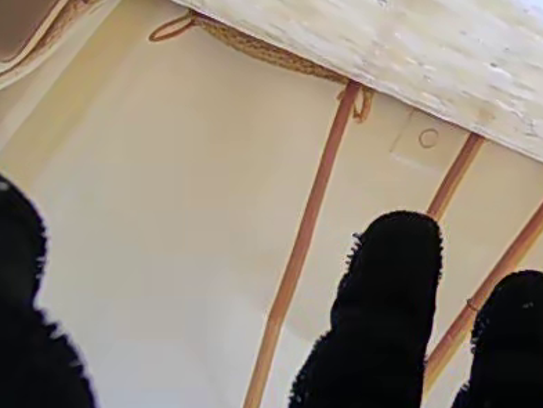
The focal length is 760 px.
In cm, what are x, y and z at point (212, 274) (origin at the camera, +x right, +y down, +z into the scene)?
(-3.8, 5.0, 56.1)

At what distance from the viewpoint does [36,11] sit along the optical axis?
0.665m

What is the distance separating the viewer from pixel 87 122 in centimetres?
62.5

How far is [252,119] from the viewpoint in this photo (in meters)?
0.584

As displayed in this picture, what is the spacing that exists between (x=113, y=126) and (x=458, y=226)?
28.0 cm

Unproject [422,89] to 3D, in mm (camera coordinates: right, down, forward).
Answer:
(90, -68, 440)

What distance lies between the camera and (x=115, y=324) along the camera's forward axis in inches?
22.63

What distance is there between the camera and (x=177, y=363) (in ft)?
1.811

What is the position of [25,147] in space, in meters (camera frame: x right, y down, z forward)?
(-0.181, -0.044, 0.632)

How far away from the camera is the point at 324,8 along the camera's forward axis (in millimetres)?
368

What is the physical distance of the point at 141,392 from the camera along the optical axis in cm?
55.4

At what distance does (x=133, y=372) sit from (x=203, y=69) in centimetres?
23.0

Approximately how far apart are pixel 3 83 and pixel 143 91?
11.3 cm

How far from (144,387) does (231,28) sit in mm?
270

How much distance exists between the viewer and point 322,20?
0.399 m

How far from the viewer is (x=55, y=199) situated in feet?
2.015
